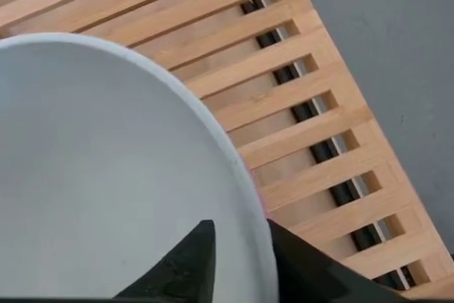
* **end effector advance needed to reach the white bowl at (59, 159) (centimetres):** 3.5
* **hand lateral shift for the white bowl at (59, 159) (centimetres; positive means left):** 7.1
